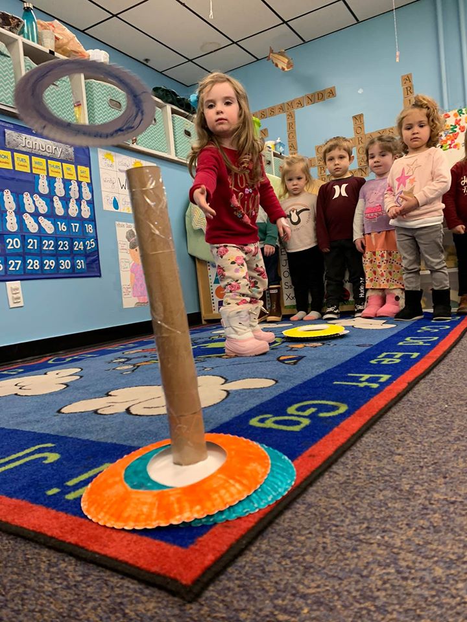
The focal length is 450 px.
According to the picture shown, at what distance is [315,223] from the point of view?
2.25 meters

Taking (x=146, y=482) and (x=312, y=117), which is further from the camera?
(x=312, y=117)

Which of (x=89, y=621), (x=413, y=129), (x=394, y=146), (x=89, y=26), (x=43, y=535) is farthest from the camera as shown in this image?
(x=89, y=26)

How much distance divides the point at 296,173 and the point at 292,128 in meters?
1.58

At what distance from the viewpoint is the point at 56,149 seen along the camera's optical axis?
1.87 meters

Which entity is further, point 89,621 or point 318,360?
point 318,360

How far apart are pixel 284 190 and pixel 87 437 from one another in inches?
77.1

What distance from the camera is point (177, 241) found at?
8.11 ft

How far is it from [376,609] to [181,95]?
4.30 meters

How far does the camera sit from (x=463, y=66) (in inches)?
116

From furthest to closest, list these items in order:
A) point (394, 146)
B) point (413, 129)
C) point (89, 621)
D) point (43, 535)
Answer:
point (394, 146)
point (413, 129)
point (43, 535)
point (89, 621)

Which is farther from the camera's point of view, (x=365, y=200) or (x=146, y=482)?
(x=365, y=200)

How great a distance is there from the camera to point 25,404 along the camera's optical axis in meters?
0.90

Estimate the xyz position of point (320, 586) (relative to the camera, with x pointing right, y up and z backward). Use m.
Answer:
(0.06, -0.19, -0.31)

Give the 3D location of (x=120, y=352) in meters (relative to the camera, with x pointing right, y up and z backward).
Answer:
(-0.40, -0.15, -1.60)

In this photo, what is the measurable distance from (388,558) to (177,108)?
8.51 ft

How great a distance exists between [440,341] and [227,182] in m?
0.73

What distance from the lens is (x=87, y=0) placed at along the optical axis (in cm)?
280

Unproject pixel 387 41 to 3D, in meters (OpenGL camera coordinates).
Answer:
(1.10, 1.94, -3.23)

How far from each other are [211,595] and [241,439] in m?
0.22

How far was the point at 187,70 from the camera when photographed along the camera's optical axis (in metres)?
3.78

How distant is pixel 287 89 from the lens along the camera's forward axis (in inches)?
144

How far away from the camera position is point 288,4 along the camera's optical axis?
3.03 metres
